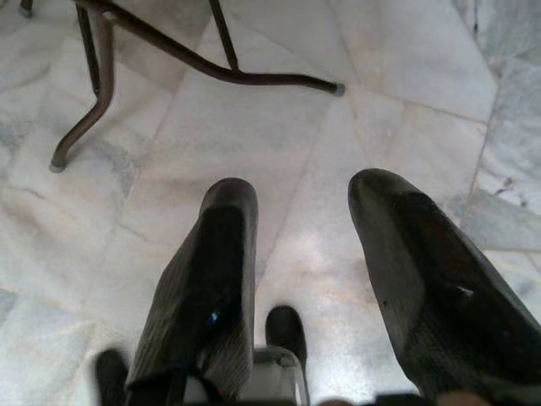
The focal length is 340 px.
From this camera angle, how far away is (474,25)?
745mm

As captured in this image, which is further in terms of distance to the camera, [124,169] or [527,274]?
[124,169]

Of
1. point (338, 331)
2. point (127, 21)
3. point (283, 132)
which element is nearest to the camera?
point (127, 21)

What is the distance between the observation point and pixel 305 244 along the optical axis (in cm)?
67.1

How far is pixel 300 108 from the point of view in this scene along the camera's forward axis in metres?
0.729

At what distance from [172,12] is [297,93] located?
37.3cm

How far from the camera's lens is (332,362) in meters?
0.624

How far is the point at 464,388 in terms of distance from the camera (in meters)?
0.107

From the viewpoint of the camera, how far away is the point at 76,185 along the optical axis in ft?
2.432

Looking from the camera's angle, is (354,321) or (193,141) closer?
(354,321)

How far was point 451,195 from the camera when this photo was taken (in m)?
0.673

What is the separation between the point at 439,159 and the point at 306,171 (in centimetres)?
26.8

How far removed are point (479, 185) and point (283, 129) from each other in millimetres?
407

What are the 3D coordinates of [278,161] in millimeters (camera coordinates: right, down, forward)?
(13, -80, 709)

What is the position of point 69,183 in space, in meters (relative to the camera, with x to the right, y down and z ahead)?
(-0.444, -0.039, 0.744)

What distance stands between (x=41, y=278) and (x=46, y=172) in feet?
0.765

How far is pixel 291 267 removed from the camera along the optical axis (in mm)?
665

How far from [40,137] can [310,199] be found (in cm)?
63.6

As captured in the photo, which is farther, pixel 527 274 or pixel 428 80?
pixel 428 80

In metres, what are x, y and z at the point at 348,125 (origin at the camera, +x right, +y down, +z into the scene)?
(0.159, -0.157, 0.713)

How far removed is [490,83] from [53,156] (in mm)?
925

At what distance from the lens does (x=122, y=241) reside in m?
0.705

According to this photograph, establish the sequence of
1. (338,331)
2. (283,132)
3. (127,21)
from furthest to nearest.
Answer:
(283,132)
(338,331)
(127,21)
